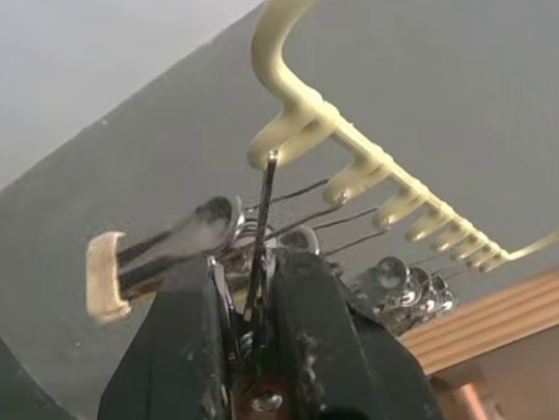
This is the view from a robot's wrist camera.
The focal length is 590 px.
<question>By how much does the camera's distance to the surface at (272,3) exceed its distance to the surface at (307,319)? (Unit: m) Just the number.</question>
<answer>0.031</answer>
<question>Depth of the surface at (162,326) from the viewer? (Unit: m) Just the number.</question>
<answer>0.076</answer>
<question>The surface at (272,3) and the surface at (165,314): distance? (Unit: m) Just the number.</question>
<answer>0.058</answer>
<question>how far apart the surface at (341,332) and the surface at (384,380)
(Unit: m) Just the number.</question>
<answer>0.007</answer>
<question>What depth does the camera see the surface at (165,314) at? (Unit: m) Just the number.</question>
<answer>0.079</answer>
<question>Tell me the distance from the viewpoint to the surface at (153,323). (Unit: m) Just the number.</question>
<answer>0.077</answer>
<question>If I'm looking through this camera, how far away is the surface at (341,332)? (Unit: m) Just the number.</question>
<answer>0.072</answer>
